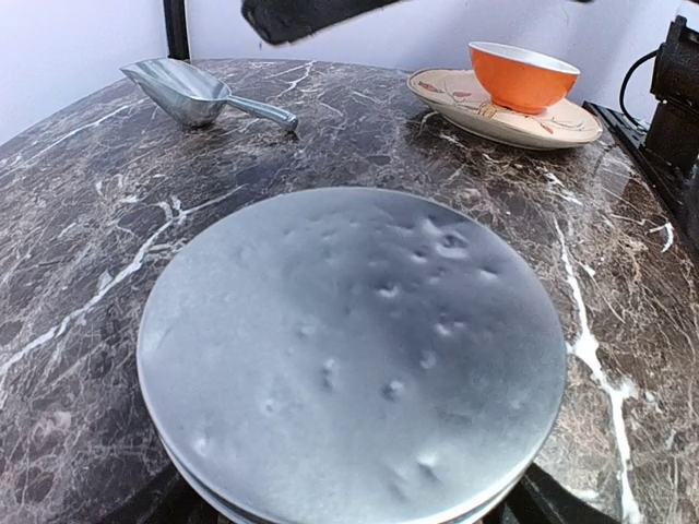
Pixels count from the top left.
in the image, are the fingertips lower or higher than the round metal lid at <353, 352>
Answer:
In the image, the fingertips appear lower than the round metal lid at <353, 352>.
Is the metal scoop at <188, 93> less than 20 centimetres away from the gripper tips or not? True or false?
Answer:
false
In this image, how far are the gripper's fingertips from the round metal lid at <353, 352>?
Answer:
2.0 inches from the fingertips.
